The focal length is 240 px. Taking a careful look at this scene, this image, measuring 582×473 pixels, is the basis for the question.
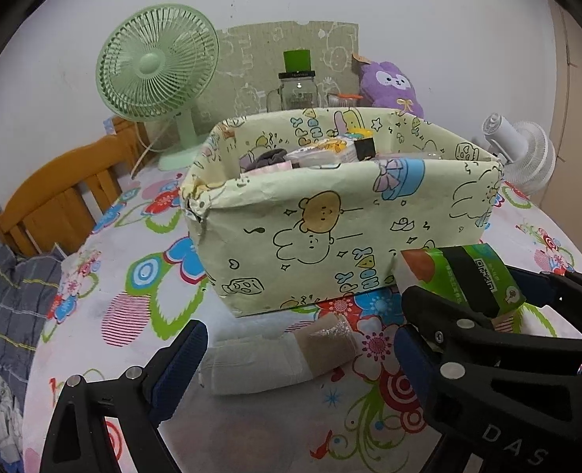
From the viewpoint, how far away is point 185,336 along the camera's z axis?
9.1cm

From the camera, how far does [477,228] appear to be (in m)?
0.14

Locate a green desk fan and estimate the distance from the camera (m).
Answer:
(158, 75), 0.271 m

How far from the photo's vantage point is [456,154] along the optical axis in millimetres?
151

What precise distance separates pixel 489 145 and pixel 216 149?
99.7 cm

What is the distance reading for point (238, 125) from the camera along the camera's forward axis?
212 mm

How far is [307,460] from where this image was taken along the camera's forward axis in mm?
83

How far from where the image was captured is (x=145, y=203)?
0.32 metres

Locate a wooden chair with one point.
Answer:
(60,193)

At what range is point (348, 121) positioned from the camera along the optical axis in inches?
8.81

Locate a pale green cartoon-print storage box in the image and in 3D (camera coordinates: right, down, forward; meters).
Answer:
(336,224), at (0.022, -0.006, 0.115)

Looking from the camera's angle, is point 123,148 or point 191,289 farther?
point 123,148

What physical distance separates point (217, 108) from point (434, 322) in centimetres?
61.5

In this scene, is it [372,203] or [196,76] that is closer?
[372,203]

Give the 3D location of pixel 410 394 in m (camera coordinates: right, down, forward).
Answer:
(0.068, 0.089, 0.103)

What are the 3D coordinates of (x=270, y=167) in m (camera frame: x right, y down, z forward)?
(-0.015, -0.051, 0.173)

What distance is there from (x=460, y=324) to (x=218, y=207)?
10.1cm

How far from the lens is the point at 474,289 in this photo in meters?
0.10

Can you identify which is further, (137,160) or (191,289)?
(137,160)

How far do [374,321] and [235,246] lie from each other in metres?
0.10

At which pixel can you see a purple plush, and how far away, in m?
[391, 86], 0.438 m
